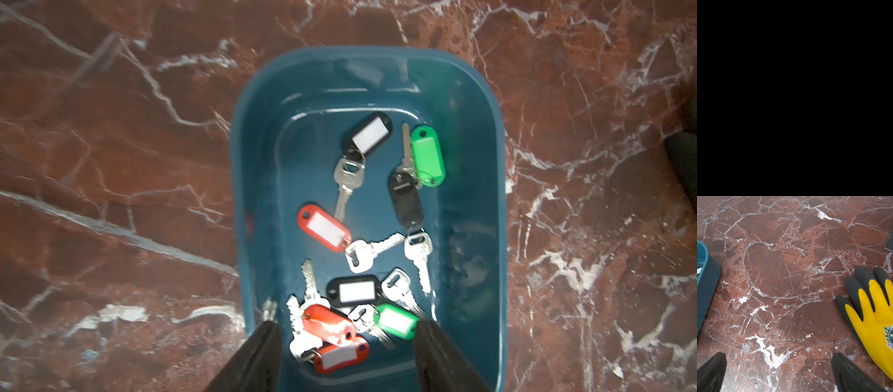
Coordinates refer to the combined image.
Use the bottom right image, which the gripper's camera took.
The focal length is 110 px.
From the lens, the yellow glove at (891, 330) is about 179 millimetres away.
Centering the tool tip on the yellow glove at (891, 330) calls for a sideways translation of 181 millimetres to the right.
